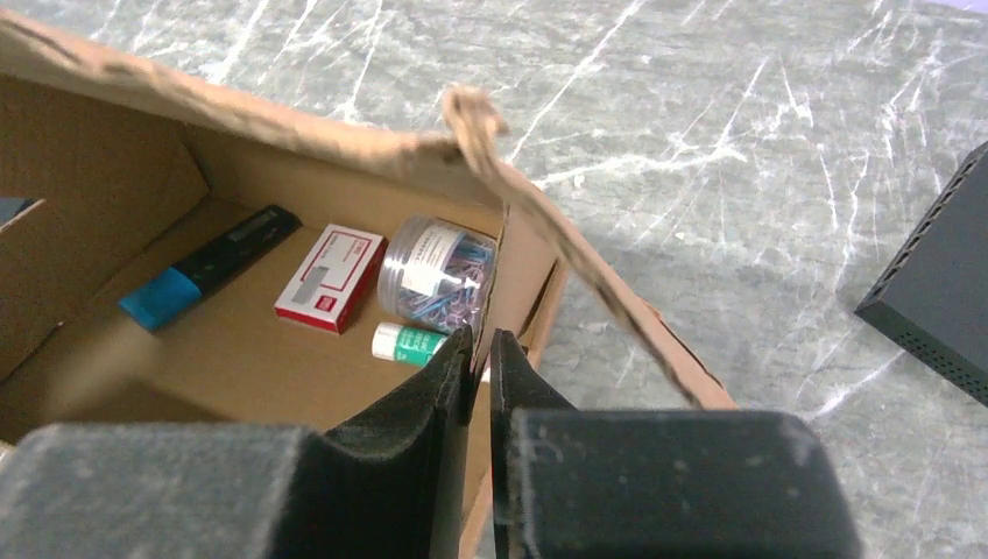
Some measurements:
Q1. If a right-to-left scan line sweeps across the photo, does it pass the gripper before or after the marker at pixel <200, 273>?
A1. before

Q2. When the cardboard at pixel <155, 154> is dragged toward the photo's centre, which side of it trails, left or right?
A2. left

